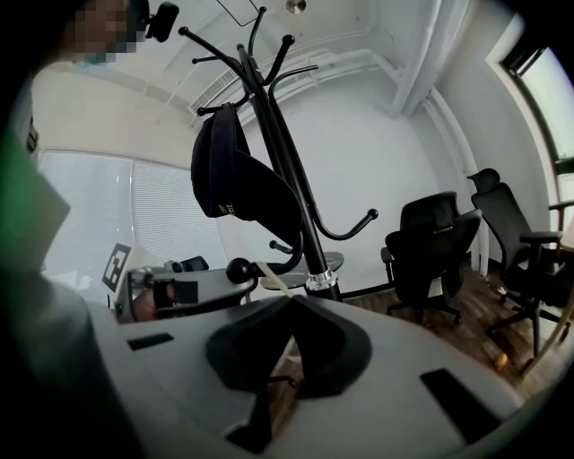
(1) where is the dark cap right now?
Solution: hanging on the black coat rack
(2) How far from the camera would you say the black coat rack located at column 313, row 256 is (cm)? Digits only.
Solution: 20
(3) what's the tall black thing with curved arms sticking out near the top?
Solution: It's a coat rack.
(4) Please tell me the depth of the dark cap located at column 235, row 180 as seen from the camera. (in cm) Digits only.
Solution: 16
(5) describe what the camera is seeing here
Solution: A fisheye view of an office with a gripper in front of a coat stand with a cap on it, plus office chairs, desks and window blinds behind.
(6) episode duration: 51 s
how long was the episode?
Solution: 51 s
